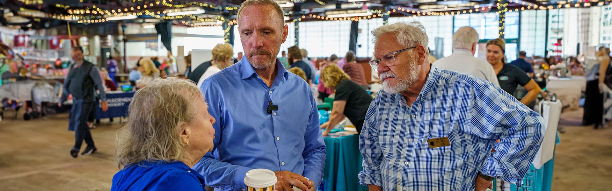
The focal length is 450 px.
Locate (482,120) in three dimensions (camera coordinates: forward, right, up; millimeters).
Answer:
(1587, 629, -90)

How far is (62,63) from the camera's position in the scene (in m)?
12.4

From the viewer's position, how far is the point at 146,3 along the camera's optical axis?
49.2 feet

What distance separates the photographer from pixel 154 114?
1.11m

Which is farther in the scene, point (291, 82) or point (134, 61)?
point (134, 61)

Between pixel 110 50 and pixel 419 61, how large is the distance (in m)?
20.9

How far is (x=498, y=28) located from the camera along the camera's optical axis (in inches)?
667

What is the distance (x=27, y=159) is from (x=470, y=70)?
5.72m

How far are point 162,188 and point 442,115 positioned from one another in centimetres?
104

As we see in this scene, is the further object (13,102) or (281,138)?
(13,102)

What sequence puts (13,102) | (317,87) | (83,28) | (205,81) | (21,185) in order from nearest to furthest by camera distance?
(205,81), (21,185), (317,87), (13,102), (83,28)

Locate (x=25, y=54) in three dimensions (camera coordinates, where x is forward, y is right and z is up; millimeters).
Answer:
(13445, -8464, 1237)

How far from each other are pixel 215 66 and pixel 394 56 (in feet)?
11.5

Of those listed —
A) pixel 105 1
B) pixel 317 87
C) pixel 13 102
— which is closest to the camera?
pixel 317 87

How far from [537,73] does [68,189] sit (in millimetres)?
10731

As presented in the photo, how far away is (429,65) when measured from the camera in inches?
68.6

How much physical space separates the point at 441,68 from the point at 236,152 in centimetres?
236

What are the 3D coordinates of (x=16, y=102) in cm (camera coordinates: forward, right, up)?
(1079, -702, -17)

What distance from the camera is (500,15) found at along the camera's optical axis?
16.0 meters

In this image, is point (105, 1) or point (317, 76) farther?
point (105, 1)

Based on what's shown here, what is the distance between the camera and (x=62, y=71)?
12.0 meters

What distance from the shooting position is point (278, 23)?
1.57m

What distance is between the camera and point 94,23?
65.6ft
